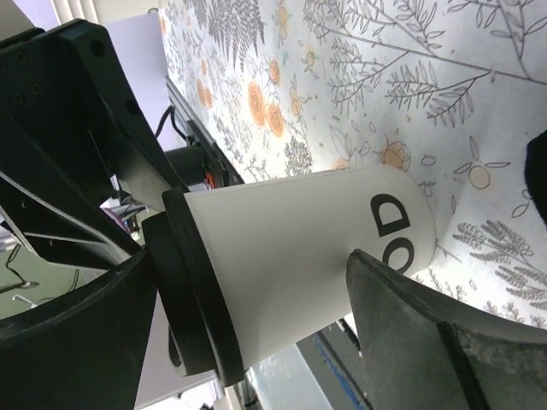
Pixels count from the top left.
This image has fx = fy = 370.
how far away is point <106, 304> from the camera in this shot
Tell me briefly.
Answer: About 90mm.
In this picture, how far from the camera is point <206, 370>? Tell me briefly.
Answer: Approximately 136mm.
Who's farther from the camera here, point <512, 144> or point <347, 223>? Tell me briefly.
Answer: Point <347, 223>, by depth.
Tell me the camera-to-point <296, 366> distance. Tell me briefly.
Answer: 443mm from the camera.
